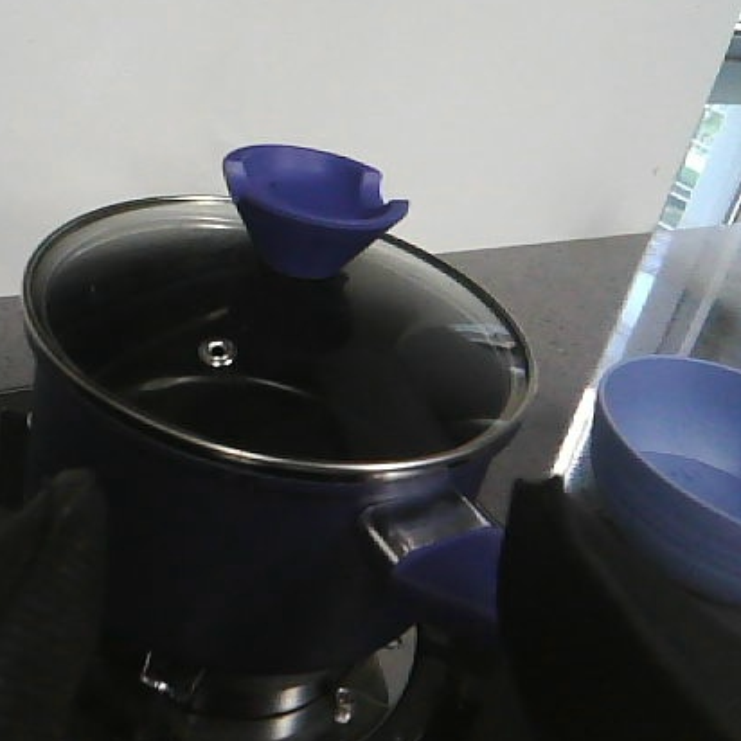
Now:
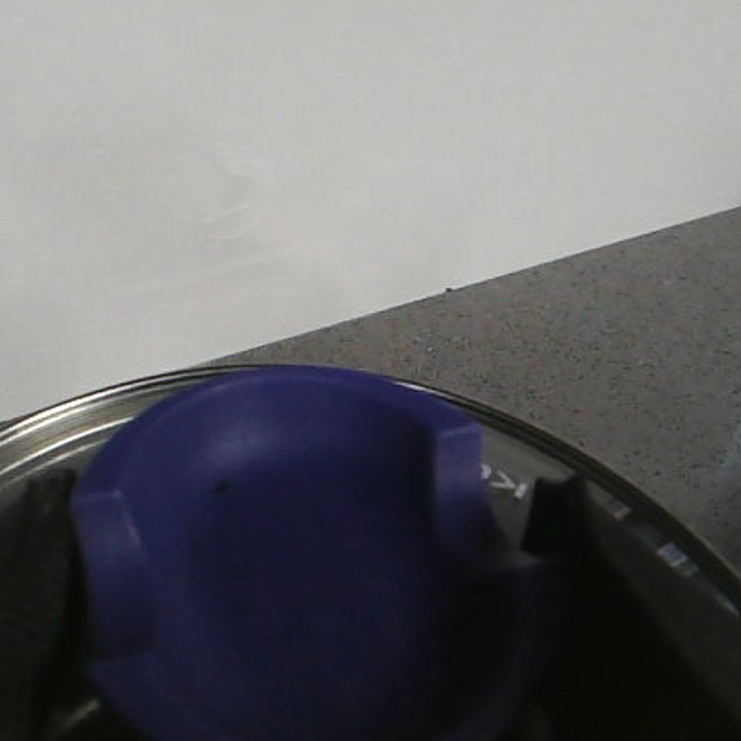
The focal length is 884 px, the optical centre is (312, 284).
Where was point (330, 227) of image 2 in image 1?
hidden
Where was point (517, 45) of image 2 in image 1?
[422, 84]
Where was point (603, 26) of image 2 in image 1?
[483, 81]
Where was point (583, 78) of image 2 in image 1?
[467, 116]
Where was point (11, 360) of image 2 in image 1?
hidden
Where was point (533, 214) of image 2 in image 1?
[423, 213]
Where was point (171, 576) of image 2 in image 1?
[253, 183]
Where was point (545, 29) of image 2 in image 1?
[443, 76]
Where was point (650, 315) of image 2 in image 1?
[499, 294]
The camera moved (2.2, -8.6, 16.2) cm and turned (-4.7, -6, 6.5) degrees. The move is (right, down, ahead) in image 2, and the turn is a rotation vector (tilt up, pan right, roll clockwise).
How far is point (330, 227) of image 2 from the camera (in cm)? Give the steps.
Match in image 1: hidden, so can't triangulate
Estimated depth ≈ 44.4 cm
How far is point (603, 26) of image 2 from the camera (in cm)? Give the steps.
Match in image 1: (483, 81)
Lens distortion: small
Without the rotation = (483, 81) rotated by (4.7, 6, -6.5) degrees = (557, -28)
Shift in y = -28 - 26 = -54 px
Pixels from centre = -28 - 284 = -312 px
Depth = (focal length * move down - pixels from centre * move ahead) / shift = (884 * (-8.6) - (-312) * 16.2) / (-54) = (-7602.4 - (-5054.4)) / (-54) = -2548 / (-54) = 47.2 cm
